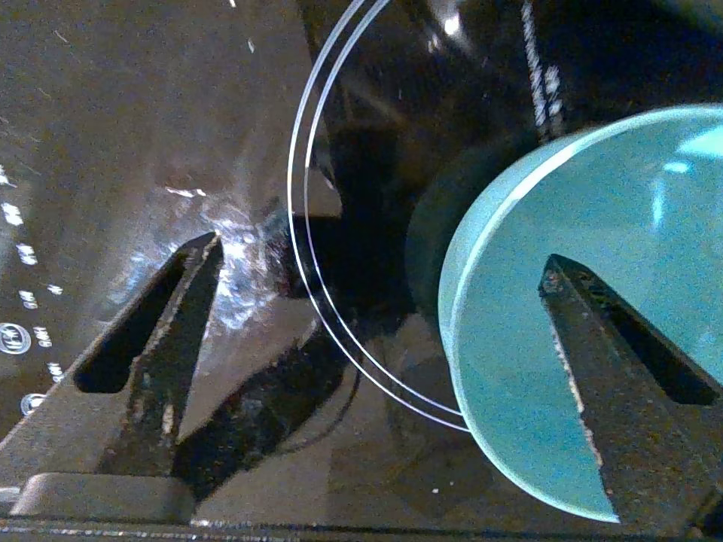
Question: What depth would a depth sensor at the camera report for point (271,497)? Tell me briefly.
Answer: 8 in or so.

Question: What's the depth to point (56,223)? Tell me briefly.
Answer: The depth is 7 in.

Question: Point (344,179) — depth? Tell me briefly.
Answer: Point (344,179) sits about 7 in away.

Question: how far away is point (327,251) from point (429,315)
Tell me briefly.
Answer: approx 2 in

